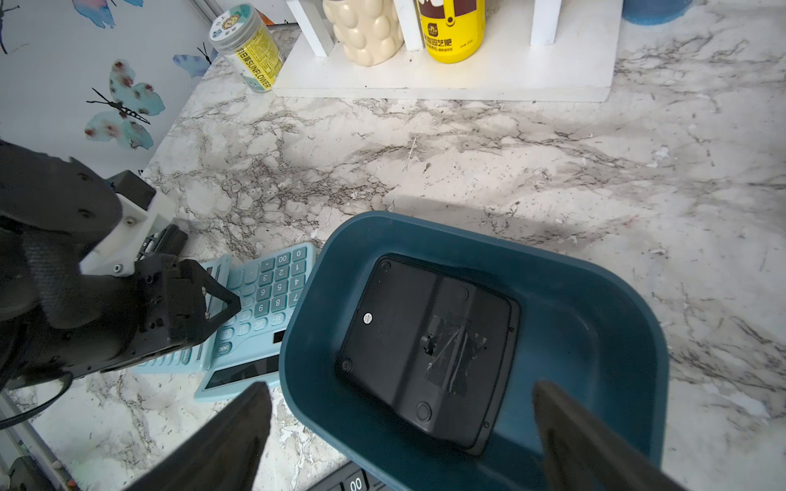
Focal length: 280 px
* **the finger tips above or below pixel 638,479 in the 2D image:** above
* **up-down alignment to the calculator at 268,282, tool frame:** down by 8.6 cm
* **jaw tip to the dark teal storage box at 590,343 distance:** 19.6 cm
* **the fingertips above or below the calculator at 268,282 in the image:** below
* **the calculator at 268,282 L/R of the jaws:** left
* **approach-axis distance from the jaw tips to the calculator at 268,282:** 19.5 cm
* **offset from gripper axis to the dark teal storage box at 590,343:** right by 15.2 cm; down by 7.4 cm
